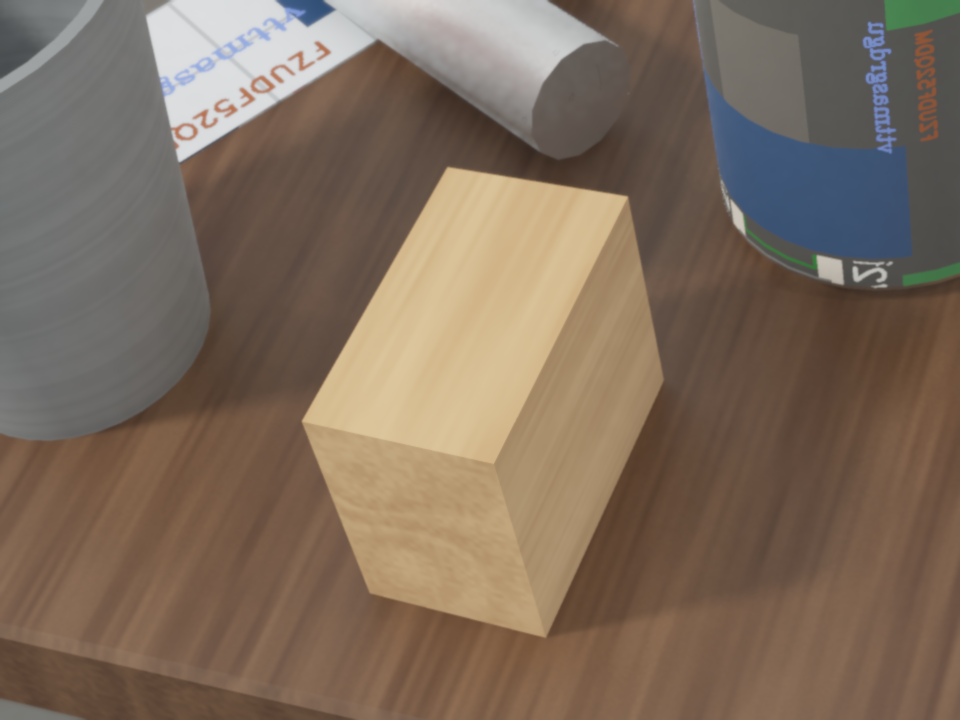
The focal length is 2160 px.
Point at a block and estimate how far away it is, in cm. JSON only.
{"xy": [490, 398], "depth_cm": 34.8}
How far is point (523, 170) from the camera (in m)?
0.453
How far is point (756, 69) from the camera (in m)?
0.379
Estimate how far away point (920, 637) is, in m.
0.361
